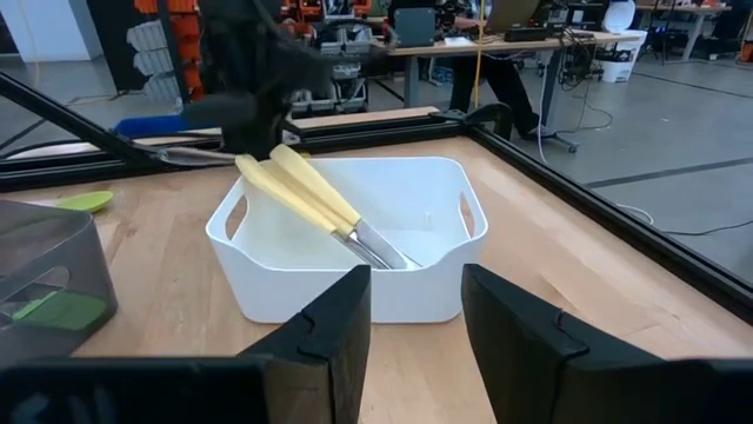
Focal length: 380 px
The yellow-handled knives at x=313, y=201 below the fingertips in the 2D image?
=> No.
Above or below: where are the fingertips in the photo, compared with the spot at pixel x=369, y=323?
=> In the photo, the fingertips are above the spot at pixel x=369, y=323.
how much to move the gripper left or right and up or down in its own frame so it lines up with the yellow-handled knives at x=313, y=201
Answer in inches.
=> Move the gripper 2.6 in left and 1.9 in down.
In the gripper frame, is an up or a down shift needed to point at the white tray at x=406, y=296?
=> In the gripper's frame, pointing straight at the white tray at x=406, y=296 requires the gripper to move down.
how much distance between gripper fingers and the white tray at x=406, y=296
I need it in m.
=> Estimated at 0.164 m.
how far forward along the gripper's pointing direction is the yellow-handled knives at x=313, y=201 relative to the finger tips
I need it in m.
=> Looks like 0.211 m.
